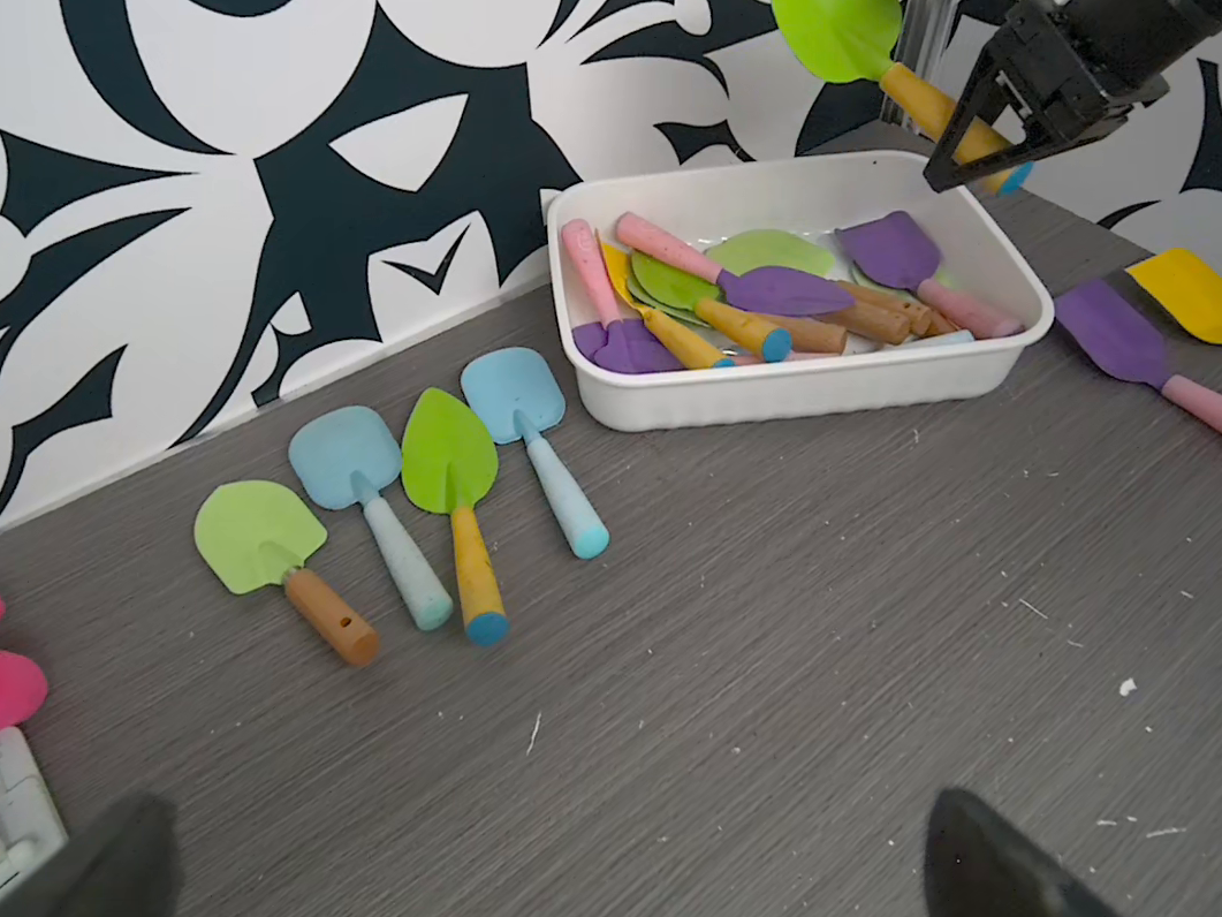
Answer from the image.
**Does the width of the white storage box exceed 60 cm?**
No.

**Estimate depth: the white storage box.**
71.8 cm.

